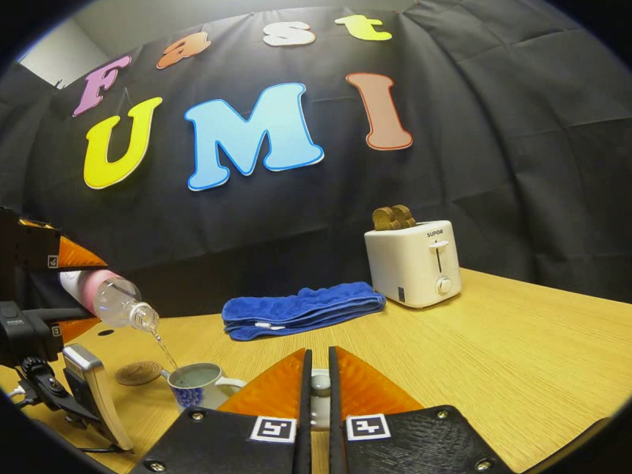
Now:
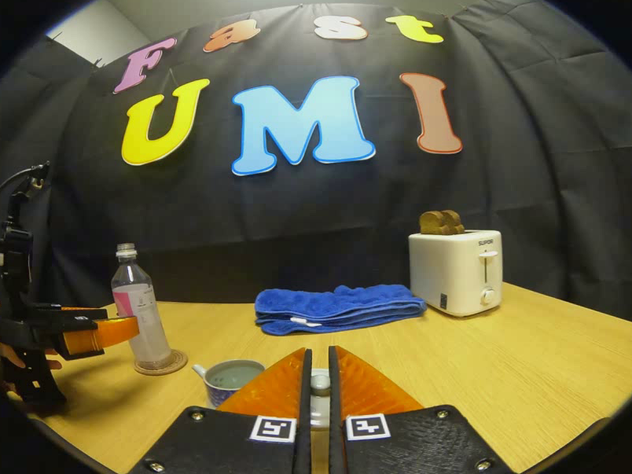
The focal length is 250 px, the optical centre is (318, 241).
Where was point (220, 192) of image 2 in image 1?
[179, 208]
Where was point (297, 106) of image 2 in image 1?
[246, 117]
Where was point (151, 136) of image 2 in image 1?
[110, 158]
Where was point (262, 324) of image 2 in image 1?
[230, 331]
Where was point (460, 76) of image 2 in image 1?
[408, 71]
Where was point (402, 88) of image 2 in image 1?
[349, 89]
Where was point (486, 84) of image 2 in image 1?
[435, 77]
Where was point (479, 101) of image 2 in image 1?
[428, 95]
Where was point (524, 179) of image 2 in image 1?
[479, 167]
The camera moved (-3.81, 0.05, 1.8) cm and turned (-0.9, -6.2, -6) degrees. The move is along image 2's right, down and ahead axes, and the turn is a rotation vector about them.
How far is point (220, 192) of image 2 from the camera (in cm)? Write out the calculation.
Same point in image 1: (179, 208)
Lens distortion: too large to triangulate
Depth by eye ≈ 63.6 cm
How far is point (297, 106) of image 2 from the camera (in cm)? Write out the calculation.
Same point in image 1: (246, 117)
Lens distortion: too large to triangulate
Depth by eye ≈ 62.6 cm
